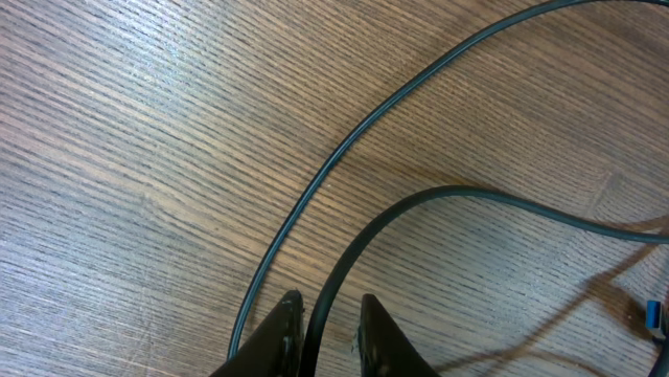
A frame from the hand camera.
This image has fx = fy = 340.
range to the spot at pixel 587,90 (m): 0.135
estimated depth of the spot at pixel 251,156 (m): 0.125
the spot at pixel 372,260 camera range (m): 0.137
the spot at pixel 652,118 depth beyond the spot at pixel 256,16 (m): 0.023
